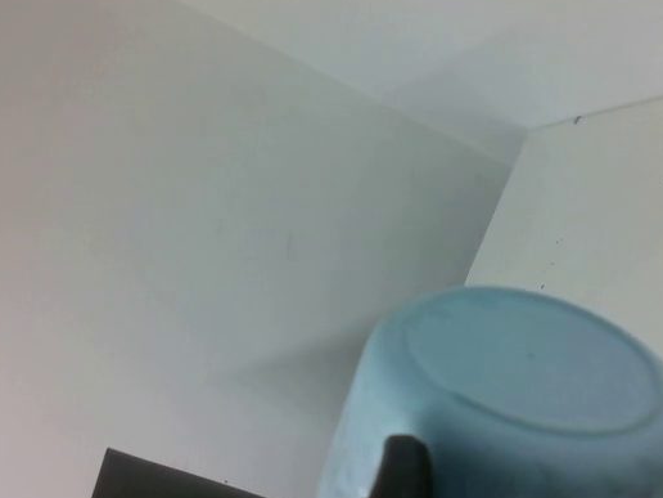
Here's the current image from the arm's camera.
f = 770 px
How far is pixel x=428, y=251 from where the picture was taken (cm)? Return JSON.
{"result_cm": 127.6}
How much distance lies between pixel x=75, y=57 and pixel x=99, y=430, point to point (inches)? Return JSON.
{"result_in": 21.1}
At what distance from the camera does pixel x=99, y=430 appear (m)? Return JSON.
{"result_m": 1.147}
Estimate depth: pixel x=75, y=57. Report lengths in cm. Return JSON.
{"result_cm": 111.5}
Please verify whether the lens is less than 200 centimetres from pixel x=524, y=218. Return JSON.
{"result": true}
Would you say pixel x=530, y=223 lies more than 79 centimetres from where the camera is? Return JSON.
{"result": true}
